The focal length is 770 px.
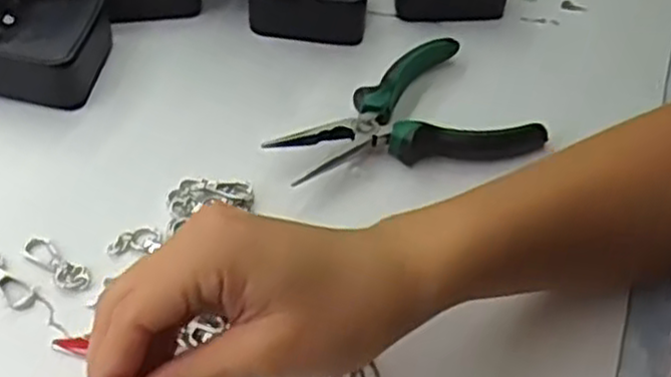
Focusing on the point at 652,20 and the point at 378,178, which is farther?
the point at 652,20

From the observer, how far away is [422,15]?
53.4 centimetres

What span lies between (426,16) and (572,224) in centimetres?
25.5

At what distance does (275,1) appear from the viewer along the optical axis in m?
0.49

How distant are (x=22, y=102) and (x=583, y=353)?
339 millimetres

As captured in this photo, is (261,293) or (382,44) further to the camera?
(382,44)

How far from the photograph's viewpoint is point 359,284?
0.905 ft

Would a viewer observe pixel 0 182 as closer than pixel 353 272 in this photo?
No

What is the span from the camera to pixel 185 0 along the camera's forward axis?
51.2cm

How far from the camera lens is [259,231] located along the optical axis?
10.75 inches

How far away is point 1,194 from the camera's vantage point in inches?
16.06

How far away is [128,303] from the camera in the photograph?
0.27m

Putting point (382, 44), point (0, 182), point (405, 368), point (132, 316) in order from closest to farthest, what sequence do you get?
point (132, 316)
point (405, 368)
point (0, 182)
point (382, 44)

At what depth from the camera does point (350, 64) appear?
521 millimetres

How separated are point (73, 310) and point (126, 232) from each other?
0.05 m

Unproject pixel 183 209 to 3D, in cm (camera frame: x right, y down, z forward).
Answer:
(-7.9, 1.1, 39.9)

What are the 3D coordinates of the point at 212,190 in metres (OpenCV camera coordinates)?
(-0.066, 0.001, 0.409)

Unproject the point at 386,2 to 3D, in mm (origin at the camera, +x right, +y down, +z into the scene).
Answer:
(37, -134, 554)

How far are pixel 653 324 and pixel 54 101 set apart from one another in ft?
1.15

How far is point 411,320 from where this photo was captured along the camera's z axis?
29.3 centimetres

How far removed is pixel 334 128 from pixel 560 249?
157mm

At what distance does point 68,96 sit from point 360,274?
25.3cm

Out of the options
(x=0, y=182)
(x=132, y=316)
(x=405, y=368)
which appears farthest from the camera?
(x=0, y=182)
